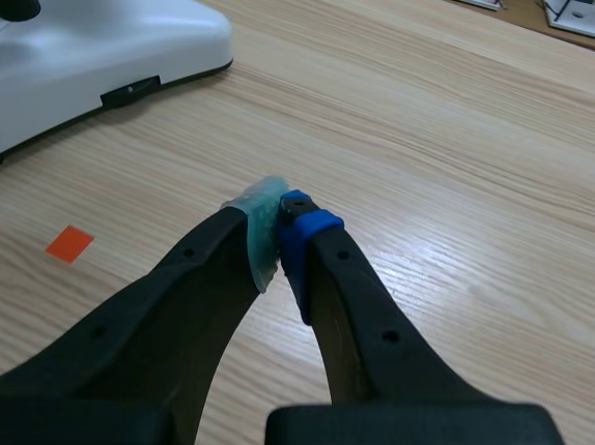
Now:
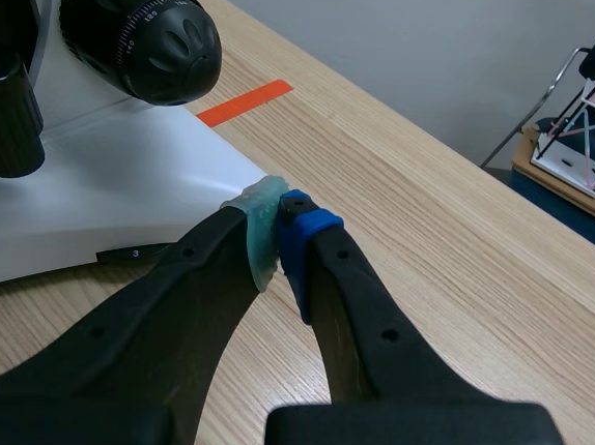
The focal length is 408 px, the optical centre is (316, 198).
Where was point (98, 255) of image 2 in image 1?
[102, 97]
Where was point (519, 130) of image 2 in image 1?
out of view
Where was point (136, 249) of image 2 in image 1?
[130, 86]
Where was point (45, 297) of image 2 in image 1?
[76, 142]
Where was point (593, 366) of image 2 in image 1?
[489, 87]
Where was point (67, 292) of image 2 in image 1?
[91, 135]
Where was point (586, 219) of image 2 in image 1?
hidden
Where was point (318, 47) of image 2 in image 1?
out of view
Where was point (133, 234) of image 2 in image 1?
[124, 71]
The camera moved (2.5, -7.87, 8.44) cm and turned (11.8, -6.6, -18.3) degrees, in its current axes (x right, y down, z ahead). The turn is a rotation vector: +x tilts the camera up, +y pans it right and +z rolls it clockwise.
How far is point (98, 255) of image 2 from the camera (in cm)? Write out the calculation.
In image 1: (102, 97)
Lens distortion: small
Without the rotation = (102, 97) rotated by (-11.8, 6.6, 18.3) degrees = (191, 135)
Disparity in y = 135 − 255 = -120 px
Pixels from centre = 135 − 198 = -63 px
Depth = (focal length × move down − pixels from centre × move ahead) / disparity = (408 × (-7.87) − (-63) × 8.44) / (-120) = (-3210.96 − (-531.72)) / (-120) = -2679.24 / (-120) = 22.3 cm
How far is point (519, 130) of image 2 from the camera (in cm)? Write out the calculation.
In image 1: out of view, so can't triangulate
Estimated depth ≈ 106.1 cm
